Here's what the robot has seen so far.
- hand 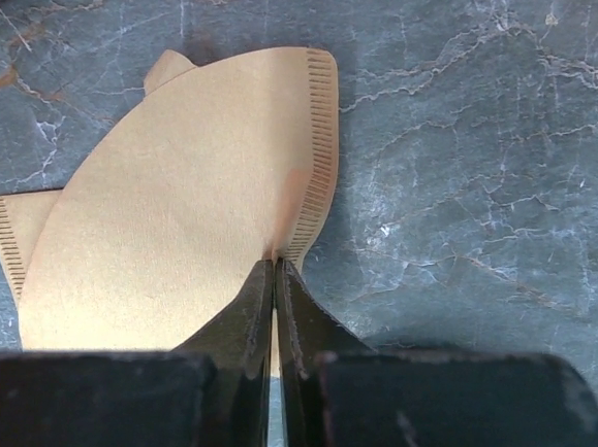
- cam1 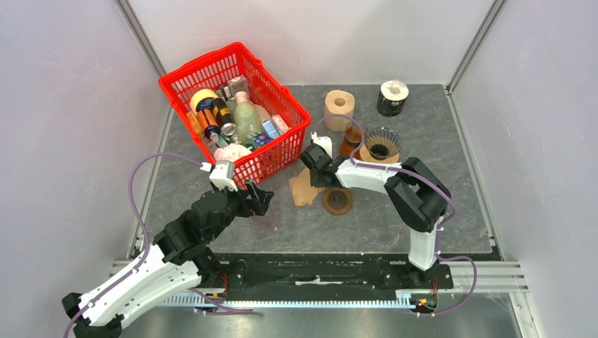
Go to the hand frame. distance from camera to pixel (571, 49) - 0.133 m
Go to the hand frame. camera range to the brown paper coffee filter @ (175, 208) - 0.146 m
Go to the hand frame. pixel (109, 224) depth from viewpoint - 0.148 m
